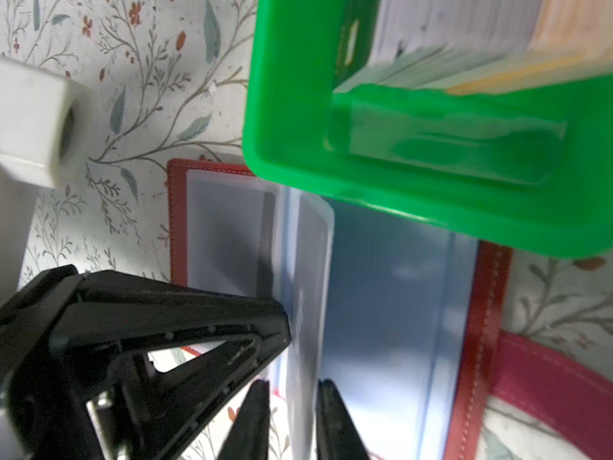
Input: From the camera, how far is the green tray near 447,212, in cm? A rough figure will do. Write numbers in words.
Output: eight centimetres
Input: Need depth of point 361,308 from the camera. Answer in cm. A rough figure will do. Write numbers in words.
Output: twelve centimetres
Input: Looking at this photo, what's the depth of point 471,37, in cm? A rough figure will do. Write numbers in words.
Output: six centimetres
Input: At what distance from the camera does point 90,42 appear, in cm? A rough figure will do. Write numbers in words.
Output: twenty-one centimetres
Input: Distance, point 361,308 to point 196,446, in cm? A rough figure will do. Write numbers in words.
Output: sixteen centimetres
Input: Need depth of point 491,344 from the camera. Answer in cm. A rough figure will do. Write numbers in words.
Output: eleven centimetres
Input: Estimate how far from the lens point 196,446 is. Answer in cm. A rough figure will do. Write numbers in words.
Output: twenty-one centimetres
